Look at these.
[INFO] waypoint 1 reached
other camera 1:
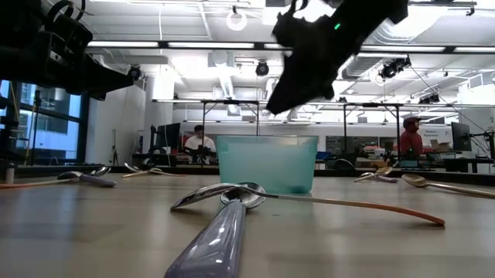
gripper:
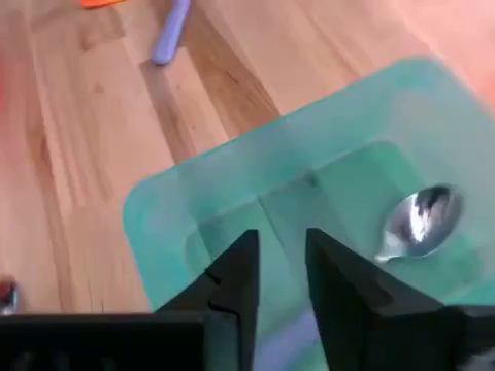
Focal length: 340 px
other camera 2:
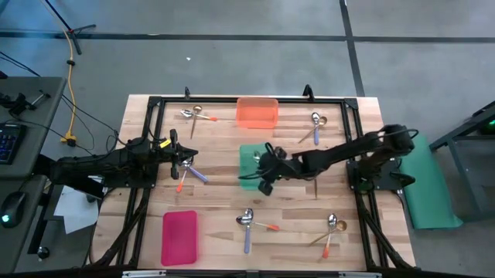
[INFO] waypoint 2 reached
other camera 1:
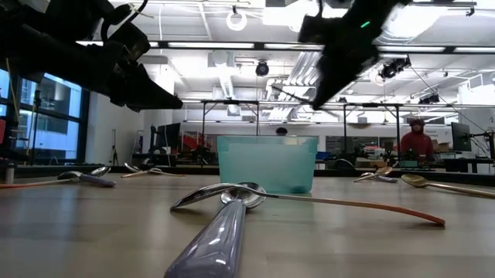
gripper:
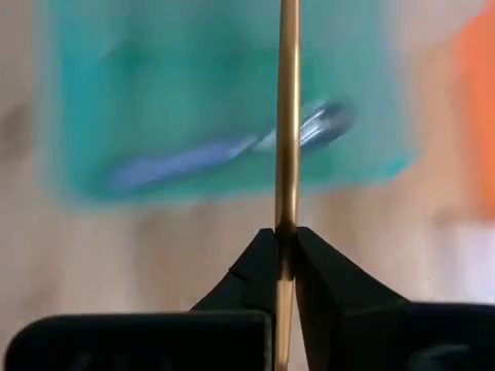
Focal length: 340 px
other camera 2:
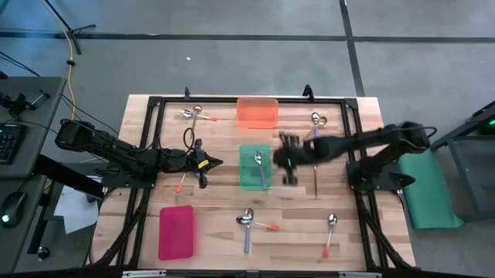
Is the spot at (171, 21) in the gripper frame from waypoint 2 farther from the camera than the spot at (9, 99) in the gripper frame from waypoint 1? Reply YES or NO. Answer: NO
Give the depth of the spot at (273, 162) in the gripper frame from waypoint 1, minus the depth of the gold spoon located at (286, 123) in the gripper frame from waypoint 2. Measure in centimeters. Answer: 11.4 centimeters
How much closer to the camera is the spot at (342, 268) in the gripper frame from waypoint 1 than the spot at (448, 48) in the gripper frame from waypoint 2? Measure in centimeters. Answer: 21.8 centimeters
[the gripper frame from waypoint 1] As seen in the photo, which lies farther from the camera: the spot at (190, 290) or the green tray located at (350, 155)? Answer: The green tray located at (350, 155)
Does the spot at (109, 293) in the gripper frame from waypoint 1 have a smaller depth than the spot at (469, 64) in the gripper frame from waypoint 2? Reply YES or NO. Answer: YES
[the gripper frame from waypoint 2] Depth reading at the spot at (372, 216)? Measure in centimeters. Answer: Roughly 25.4 centimeters
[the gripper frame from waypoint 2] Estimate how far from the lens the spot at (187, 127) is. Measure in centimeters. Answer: Roughly 23.4 centimeters
